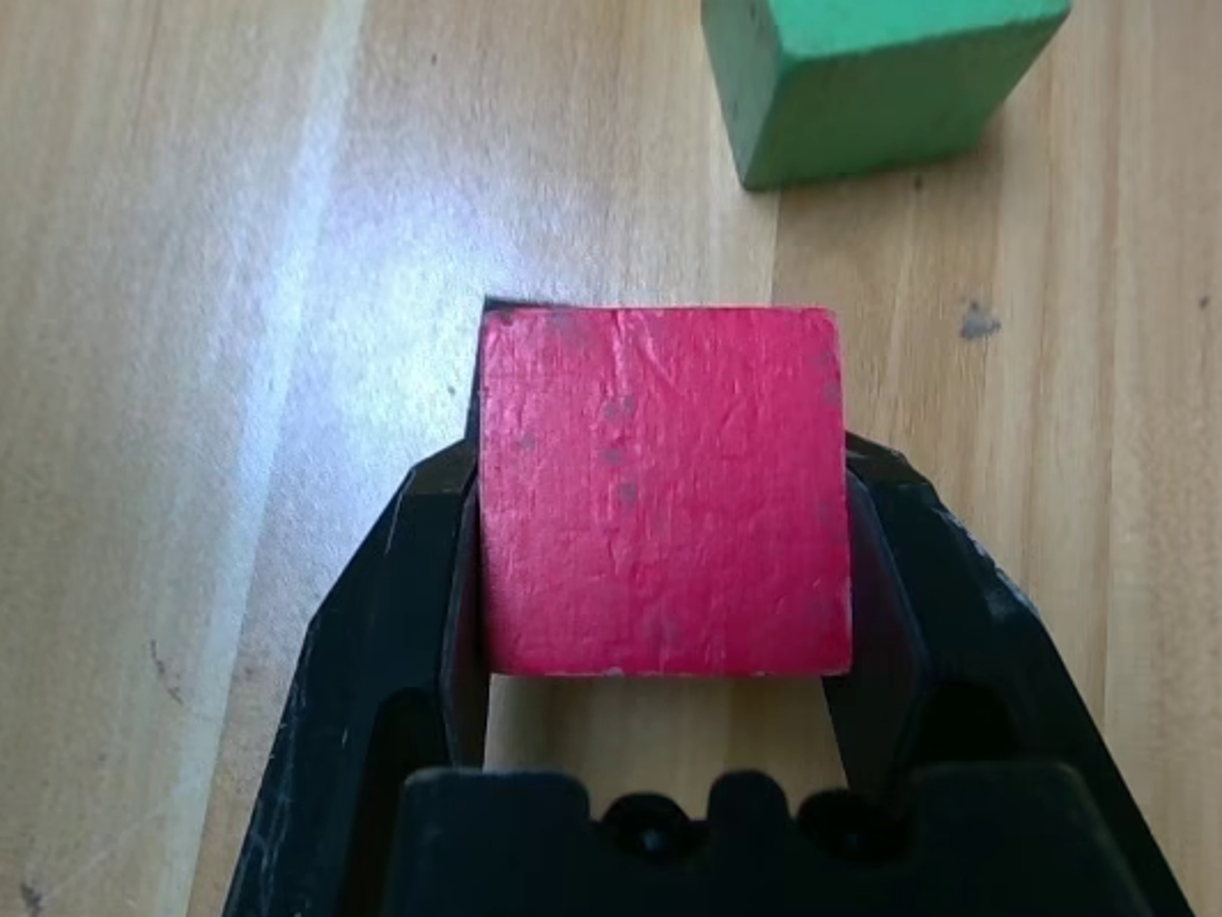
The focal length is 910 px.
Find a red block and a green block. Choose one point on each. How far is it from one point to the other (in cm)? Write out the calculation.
Red block: pixel (667, 511), depth ≈ 10.1 cm
Green block: pixel (876, 10), depth ≈ 12.2 cm
Difference across the image ≈ 7.3 cm
Depth difference = 12.2 - 10.1 = 2.1 cm
Straight-line distance = sqrt(difference across the image^2 + depth difference^2) = sqrt(7.3^2 + 2.1^2) = 7.6 cm
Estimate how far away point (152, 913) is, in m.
0.14
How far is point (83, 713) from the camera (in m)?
0.14
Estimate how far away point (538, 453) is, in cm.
10.3
